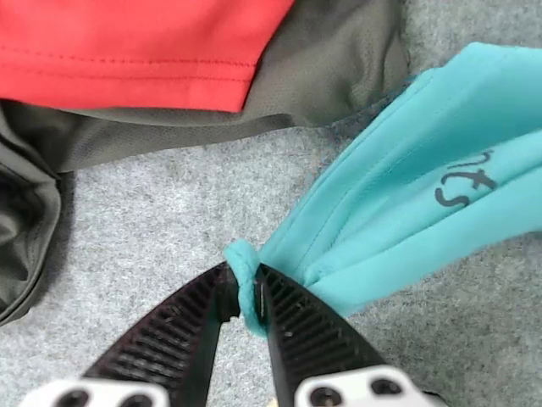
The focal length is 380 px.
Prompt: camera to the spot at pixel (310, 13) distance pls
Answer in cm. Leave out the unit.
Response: 14.3

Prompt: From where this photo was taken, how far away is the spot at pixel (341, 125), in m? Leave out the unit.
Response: 0.173

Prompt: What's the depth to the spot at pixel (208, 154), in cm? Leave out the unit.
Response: 18.2

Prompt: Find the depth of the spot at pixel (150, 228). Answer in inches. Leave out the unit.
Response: 7.6

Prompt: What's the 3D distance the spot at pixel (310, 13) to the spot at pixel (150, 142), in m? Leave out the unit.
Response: 0.087

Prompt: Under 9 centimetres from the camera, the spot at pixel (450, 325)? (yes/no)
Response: no

